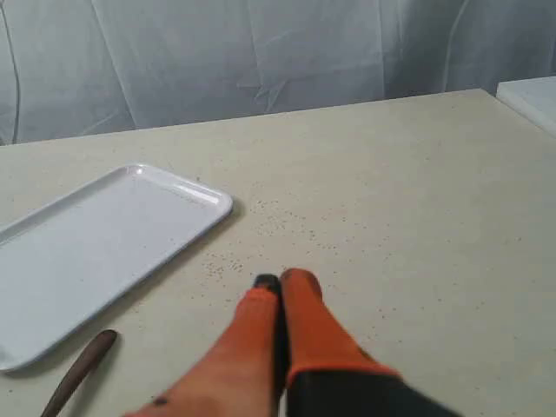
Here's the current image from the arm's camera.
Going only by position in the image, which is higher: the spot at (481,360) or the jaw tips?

the jaw tips

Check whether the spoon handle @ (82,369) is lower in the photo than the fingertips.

yes

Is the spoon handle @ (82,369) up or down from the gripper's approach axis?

down

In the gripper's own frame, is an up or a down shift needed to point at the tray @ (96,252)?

down

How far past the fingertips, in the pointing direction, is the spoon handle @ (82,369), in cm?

around 14.4 cm

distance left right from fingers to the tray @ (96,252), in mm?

177 mm left

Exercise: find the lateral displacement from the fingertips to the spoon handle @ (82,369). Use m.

0.138 m left

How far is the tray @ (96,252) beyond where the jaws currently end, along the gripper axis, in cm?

around 28.1 cm

